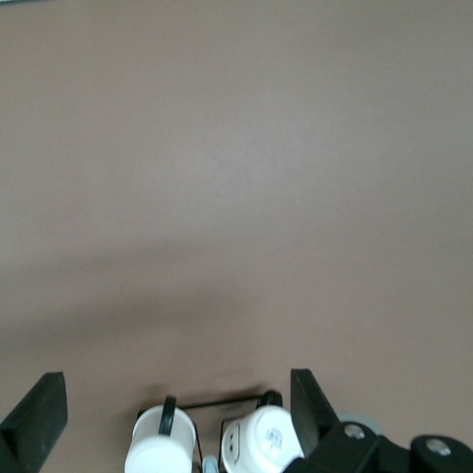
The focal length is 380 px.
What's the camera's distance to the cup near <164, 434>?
Close to 50.3 cm.
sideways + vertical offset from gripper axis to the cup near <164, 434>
Move 4.0 cm to the left and 23.8 cm down to align with the cup near <164, 434>.
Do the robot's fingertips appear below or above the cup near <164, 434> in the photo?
In the photo, the robot's fingertips are above the cup near <164, 434>.
